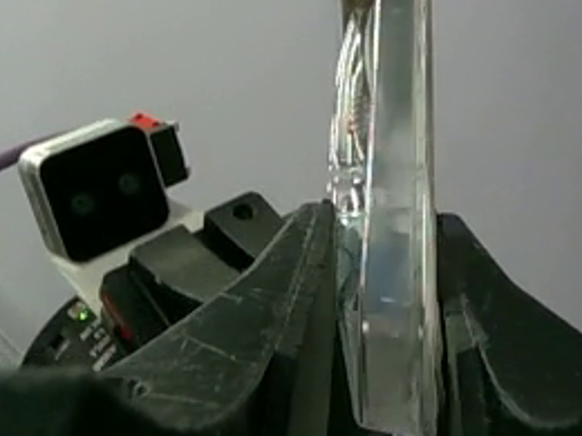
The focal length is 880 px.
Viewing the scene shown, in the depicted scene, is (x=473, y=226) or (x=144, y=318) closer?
(x=144, y=318)

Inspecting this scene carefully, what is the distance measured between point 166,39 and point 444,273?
2.141 ft

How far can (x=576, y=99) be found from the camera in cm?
62.8

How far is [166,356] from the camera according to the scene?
0.284 ft

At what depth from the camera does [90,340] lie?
36.2cm

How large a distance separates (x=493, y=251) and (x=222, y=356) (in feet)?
2.016

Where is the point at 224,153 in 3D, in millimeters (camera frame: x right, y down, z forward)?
(-53, -55, 738)

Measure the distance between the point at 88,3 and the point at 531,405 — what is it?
75.8 cm

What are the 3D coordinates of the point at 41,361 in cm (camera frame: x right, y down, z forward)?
(-9.8, 5.6, 37.4)

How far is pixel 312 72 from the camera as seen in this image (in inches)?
27.36

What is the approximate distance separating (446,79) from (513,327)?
0.588 metres

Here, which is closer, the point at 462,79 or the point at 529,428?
the point at 529,428

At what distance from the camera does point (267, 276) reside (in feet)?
0.362

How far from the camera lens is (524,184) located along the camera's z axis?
0.657 meters

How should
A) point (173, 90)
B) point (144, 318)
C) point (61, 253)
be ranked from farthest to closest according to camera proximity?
point (173, 90), point (61, 253), point (144, 318)

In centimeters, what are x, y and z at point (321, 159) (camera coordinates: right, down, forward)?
(2.5, -4.7, 71.0)

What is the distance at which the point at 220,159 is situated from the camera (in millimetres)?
741

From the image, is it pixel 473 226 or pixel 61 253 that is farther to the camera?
pixel 473 226

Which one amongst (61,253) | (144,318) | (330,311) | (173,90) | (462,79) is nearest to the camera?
(330,311)

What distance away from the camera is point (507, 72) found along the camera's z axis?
64.1 cm

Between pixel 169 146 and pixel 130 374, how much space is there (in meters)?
0.260

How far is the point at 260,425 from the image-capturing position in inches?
2.77
